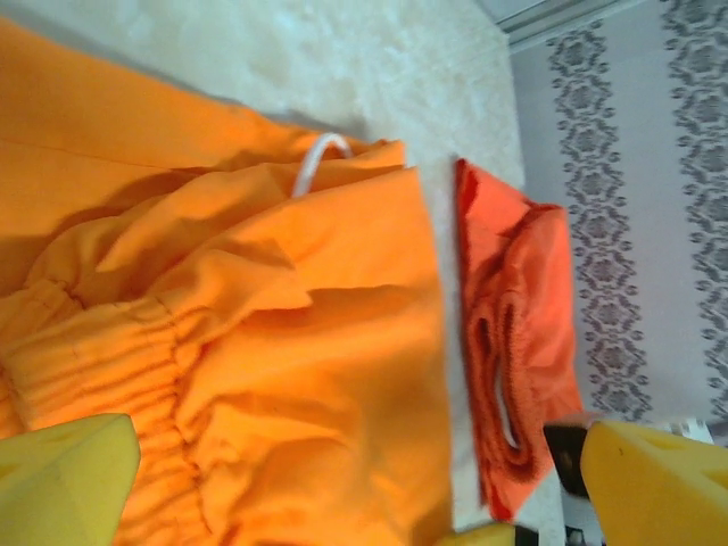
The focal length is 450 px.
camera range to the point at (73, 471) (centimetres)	8
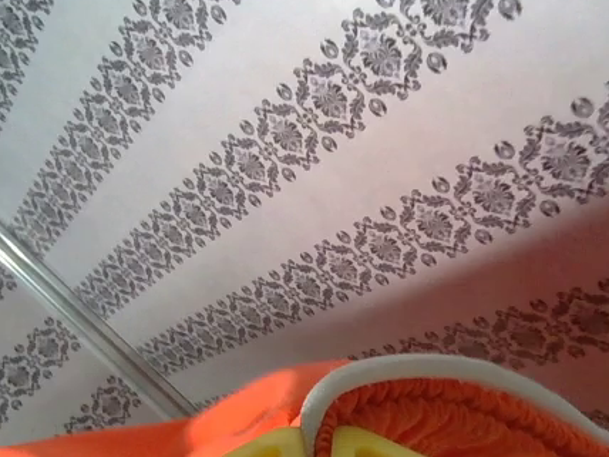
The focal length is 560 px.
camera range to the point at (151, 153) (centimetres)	59
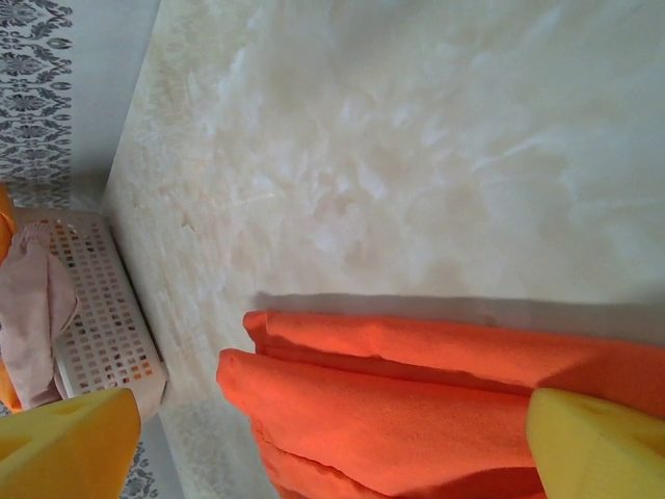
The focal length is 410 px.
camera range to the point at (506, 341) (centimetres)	10
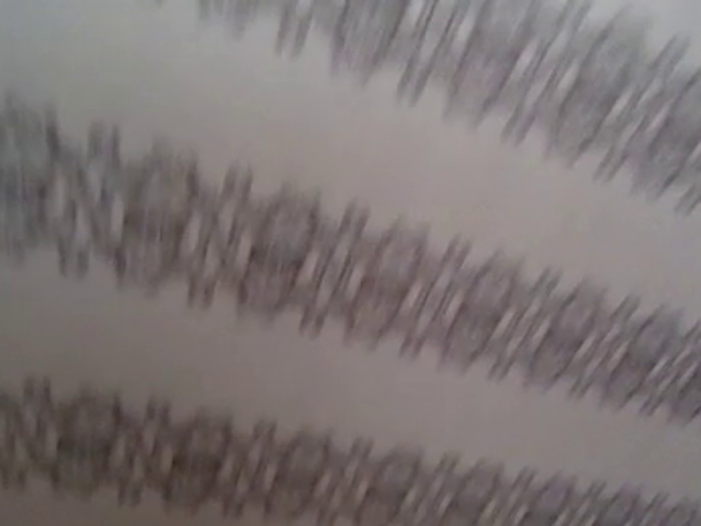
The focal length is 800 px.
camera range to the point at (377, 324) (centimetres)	44
